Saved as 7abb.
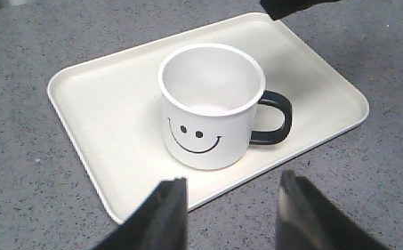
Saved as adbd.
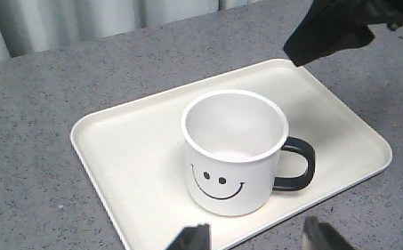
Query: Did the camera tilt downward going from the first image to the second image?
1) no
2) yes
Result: 1) no
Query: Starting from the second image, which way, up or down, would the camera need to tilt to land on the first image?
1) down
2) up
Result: 1) down
